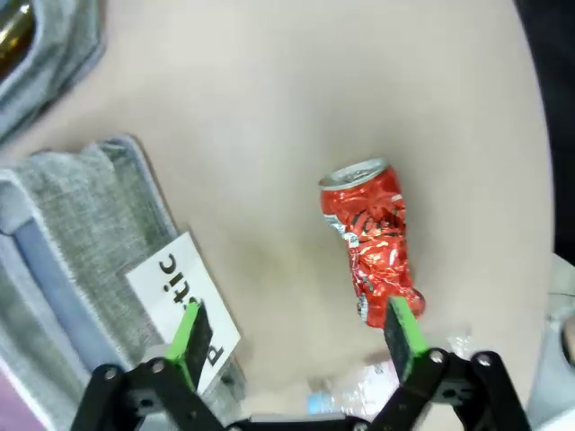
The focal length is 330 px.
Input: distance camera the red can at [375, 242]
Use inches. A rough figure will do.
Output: 8 in.
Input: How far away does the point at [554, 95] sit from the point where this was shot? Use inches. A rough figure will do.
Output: 8 in.
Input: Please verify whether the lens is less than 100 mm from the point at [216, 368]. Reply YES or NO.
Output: NO.
